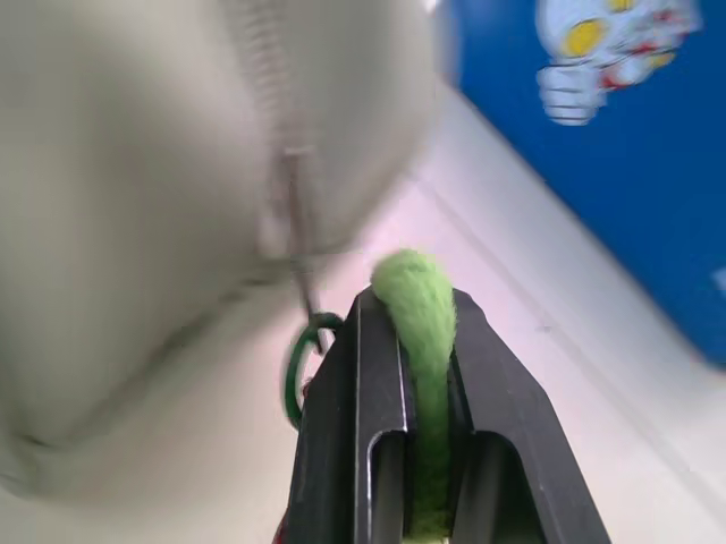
The estimated depth of the spot at (410,346) from the camera is 2.6 inches.
Seen from the camera, the green plush keychain seen at (416,296) lies at a depth of 2.8 inches.
The distance from the camera to the spot at (441,308) is 2.7 inches.
Seen from the camera, the spot at (311,423) lies at a depth of 2.3 inches.
The direct distance between the green plush keychain seen at (416,296) and the spot at (484,392) works out to 0.7 inches.
The actual distance between the spot at (362,366) and the spot at (410,346) is close to 0.3 inches.
In camera coordinates, the spot at (362,366) has a depth of 2.4 inches.
The real-world distance between the spot at (499,376) and the spot at (441,308) is approximately 0.5 inches.
